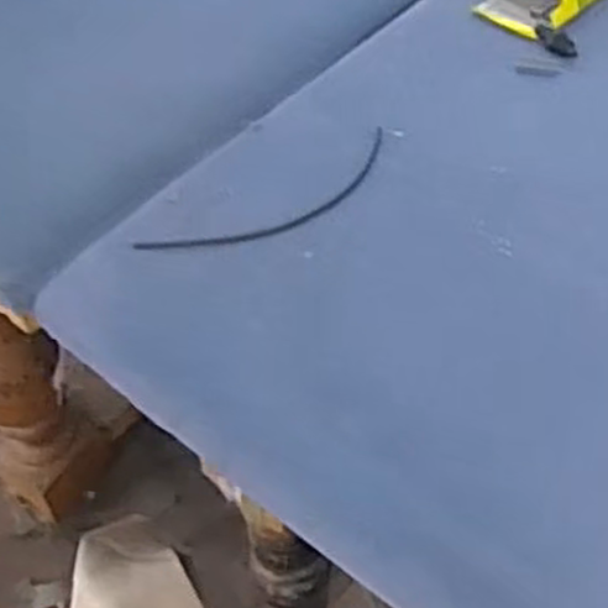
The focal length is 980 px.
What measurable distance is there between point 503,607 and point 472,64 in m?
0.47

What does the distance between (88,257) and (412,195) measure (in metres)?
0.24

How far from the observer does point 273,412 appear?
2.040 feet

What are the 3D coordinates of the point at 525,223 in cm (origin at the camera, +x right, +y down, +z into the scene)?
(16.1, -5.9, 70.2)

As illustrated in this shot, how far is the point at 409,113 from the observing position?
0.79 meters

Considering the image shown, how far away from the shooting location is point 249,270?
0.70m

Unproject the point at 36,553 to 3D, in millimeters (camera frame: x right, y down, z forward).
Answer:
(-369, 344, 1378)

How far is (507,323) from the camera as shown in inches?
25.60

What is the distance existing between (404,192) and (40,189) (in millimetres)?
276

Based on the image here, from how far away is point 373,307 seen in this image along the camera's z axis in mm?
667

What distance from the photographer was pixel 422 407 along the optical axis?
2.041ft

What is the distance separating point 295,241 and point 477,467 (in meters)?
0.22

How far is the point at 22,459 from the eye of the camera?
1.35m

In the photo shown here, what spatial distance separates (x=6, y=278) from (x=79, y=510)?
2.569 feet

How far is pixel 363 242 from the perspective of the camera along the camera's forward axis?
704mm

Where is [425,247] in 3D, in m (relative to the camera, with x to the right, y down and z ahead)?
(0.087, -0.040, 0.694)

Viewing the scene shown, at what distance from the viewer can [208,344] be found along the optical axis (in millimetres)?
656

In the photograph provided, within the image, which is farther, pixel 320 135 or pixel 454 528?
pixel 320 135

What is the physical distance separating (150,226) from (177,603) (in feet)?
1.15

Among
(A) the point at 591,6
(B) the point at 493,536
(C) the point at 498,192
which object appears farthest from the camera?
(A) the point at 591,6

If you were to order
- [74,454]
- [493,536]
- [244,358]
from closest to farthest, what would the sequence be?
[493,536]
[244,358]
[74,454]

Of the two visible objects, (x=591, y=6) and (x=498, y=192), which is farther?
(x=591, y=6)

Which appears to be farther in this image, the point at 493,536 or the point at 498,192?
the point at 498,192
